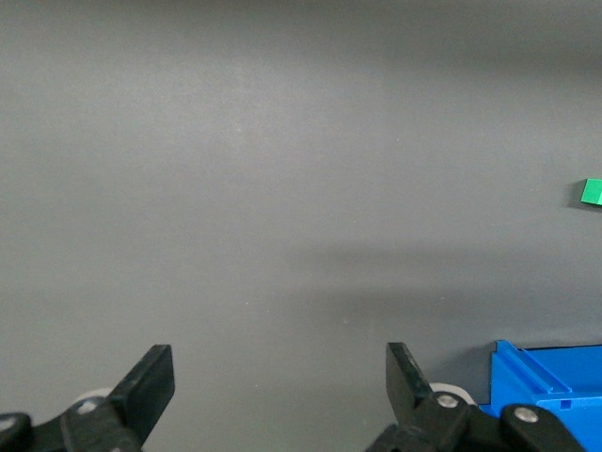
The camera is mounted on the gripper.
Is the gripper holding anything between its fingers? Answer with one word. No
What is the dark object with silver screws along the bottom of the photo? It is the robot's gripper, with its two fingers showing.
Depth estimate for the surface at (180, 94), please. Use mm. Number only. 524
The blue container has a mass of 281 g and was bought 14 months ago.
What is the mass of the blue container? The blue container has a mass of 281 g.
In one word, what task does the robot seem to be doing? Sorting
